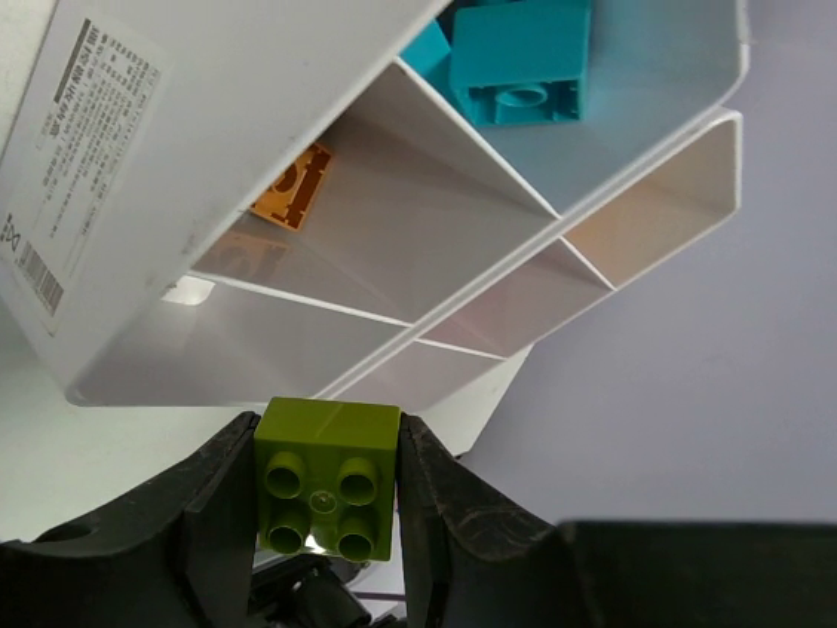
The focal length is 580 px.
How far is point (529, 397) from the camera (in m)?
0.648
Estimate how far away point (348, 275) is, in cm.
20.5
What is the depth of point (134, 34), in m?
0.127
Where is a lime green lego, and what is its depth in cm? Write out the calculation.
Pixel: (324, 452)
Edges: (318, 547), (329, 400)
Apparent size = sqrt((329 - 318)**2 + (547 - 400)**2) = 147 px
Physical size ~ 3.4 cm
Distance = focal length * physical size / apparent size = 580 * 3.4 / 147 = 13.4 cm
